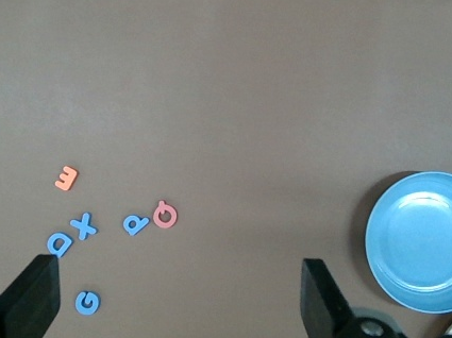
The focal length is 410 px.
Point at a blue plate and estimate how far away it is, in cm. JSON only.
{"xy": [433, 230], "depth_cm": 60.0}
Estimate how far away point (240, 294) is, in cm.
58.7
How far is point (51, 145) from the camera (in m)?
0.592
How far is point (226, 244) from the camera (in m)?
0.591
